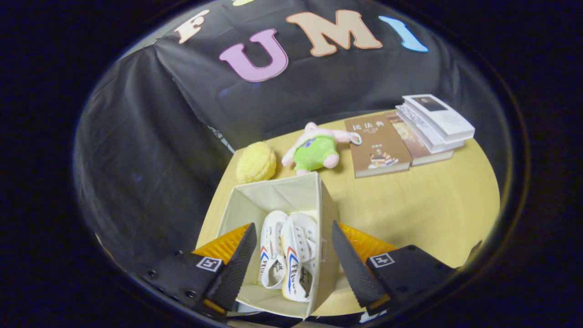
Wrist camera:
Question: Quick one: depth of the spot at (205, 95)?
A: 0.612 m B: 1.159 m
Answer: A

Question: What's the range from the camera to the spot at (396, 133)?
A: 0.683 m B: 0.225 m C: 0.129 m D: 0.392 m
Answer: D

Question: Can you tell how far the spot at (397, 122) is from the camera?
A: 0.259 m B: 0.419 m
Answer: B

Question: At what distance from the camera does the spot at (254, 85) appear?
A: 0.596 m B: 0.369 m
Answer: A

Question: From this vantage point, how far off is the spot at (181, 144)?
A: 0.124 m B: 0.357 m C: 0.210 m D: 0.608 m
Answer: D

Question: What is the distance between the camera and the spot at (294, 202)?
A: 0.340 m B: 0.209 m
Answer: A

Question: Along the viewing direction, how far away is the spot at (285, 59)?
A: 0.235 m B: 0.115 m C: 0.482 m D: 0.056 m
Answer: C

